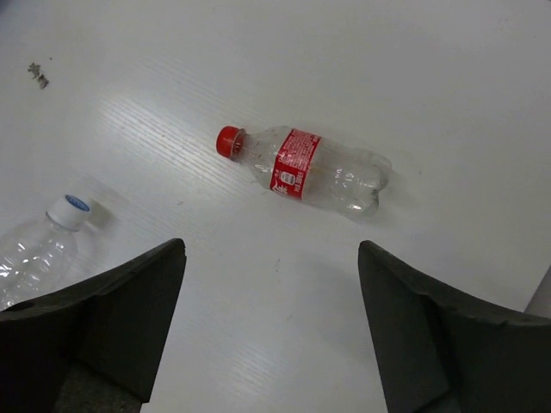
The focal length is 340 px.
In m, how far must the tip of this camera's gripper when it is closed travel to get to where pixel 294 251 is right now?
0.19

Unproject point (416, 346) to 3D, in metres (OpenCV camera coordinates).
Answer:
(0.033, 0.036, 0.084)

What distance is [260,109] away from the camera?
343 millimetres

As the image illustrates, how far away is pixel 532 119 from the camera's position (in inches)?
12.97

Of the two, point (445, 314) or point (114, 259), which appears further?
point (114, 259)

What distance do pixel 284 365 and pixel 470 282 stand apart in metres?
0.20

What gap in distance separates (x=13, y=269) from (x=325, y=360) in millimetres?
340

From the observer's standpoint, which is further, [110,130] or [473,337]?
[110,130]

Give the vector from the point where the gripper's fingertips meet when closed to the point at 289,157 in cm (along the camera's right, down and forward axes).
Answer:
(1.1, -5.9, 13.5)

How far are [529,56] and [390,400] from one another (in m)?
0.37

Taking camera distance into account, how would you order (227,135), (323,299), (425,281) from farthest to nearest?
(323,299), (227,135), (425,281)

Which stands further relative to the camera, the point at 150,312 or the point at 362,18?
the point at 362,18

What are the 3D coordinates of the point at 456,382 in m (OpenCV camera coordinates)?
(0.034, 0.035, 0.065)

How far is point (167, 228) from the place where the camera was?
0.35m

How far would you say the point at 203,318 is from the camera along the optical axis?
343 mm

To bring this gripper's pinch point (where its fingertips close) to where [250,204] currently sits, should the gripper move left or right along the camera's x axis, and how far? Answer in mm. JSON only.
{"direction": "left", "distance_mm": 27}

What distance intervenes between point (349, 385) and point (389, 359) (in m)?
0.27

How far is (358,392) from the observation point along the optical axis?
335mm

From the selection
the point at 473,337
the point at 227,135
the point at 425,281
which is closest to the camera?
the point at 473,337

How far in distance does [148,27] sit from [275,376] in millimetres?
383

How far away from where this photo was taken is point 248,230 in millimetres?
342

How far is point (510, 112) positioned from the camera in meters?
0.33

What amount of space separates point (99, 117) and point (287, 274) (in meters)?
0.26

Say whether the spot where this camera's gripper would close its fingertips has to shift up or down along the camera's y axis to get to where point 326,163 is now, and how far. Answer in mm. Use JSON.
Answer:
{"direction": "up", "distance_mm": 53}

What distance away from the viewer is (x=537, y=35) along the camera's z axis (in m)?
0.33

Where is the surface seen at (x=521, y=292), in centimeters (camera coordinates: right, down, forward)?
(23.4, 8.7, 32.8)

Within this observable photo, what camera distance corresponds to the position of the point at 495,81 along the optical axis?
0.33m
